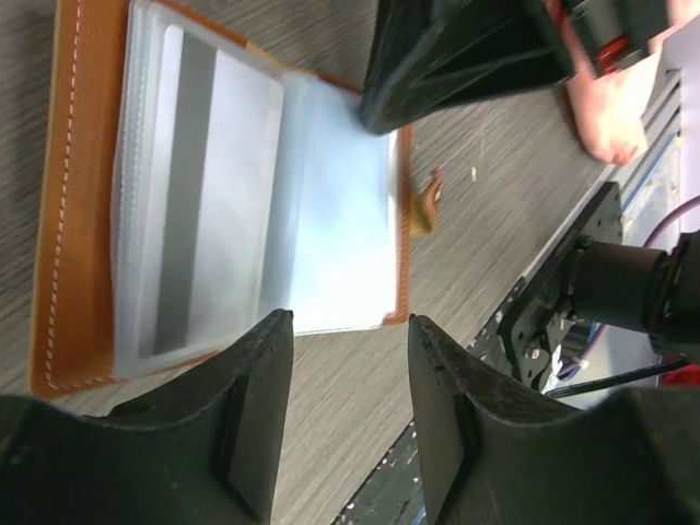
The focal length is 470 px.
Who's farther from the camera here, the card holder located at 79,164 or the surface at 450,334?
The more distant is the surface at 450,334.
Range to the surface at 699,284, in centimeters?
Its depth is about 28.8 centimeters.
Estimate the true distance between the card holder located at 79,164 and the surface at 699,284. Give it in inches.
I'd say 13.1 inches.
